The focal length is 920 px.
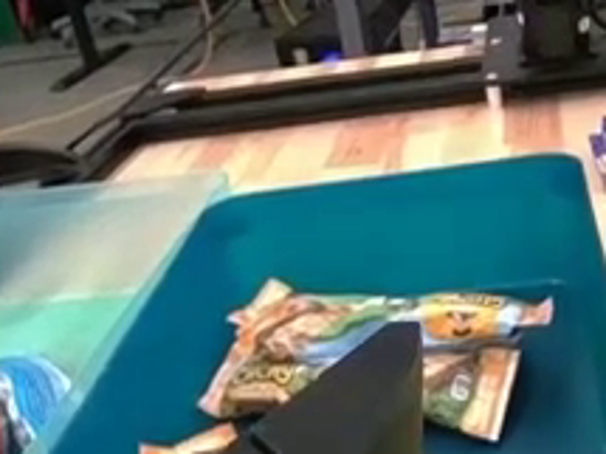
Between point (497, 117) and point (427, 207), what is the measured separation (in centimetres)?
27.0

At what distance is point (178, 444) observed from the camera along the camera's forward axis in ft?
1.252

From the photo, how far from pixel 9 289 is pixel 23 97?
4.153m

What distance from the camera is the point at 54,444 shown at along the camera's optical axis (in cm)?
31.2

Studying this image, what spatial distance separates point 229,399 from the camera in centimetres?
40.4

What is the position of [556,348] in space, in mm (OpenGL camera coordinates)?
(115, -55, -401)

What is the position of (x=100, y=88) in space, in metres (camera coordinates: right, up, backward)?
(-0.882, 0.621, -4.285)

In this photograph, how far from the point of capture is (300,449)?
0.073 meters

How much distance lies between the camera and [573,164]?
1.407ft

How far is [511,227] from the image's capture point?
1.482 ft

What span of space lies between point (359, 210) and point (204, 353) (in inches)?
4.08

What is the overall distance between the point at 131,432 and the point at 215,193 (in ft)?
0.605

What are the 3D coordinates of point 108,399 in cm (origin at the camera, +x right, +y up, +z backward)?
(-6.8, -6.2, -35.0)

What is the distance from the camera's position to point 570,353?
0.396 metres

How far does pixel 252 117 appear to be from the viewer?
79.8 cm

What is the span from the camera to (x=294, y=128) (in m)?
0.773
